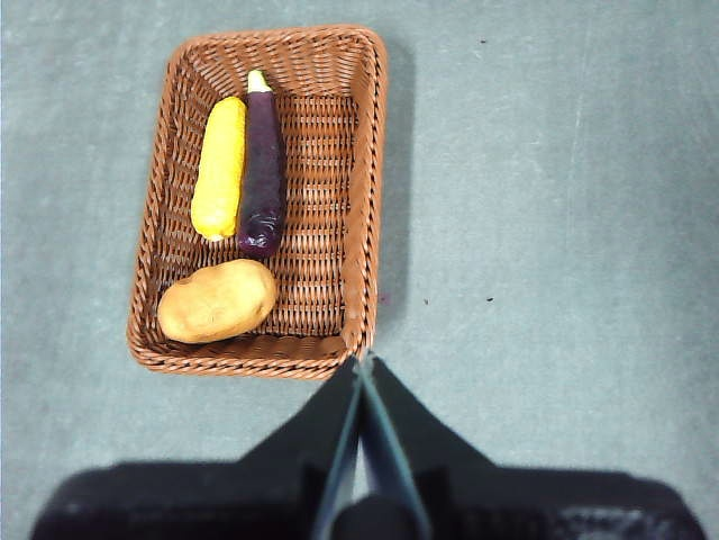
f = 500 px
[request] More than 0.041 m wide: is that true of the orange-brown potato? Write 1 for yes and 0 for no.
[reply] 1
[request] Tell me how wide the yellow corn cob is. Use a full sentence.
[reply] For the yellow corn cob, the width is 0.038 m.
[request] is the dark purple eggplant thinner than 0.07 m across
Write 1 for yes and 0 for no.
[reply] 1
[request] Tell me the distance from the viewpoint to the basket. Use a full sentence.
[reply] From the viewpoint of this photo, the basket is 0.405 m away.
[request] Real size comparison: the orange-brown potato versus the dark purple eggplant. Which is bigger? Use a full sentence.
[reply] Physically, out of the dark purple eggplant and the orange-brown potato, the larger is the dark purple eggplant.
